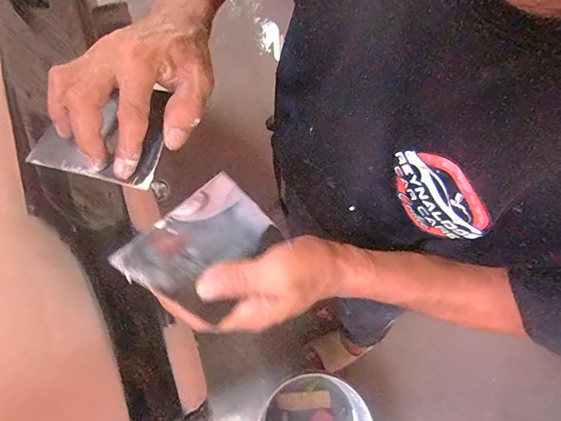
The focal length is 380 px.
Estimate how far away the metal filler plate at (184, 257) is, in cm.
29.6
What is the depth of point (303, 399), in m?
1.14
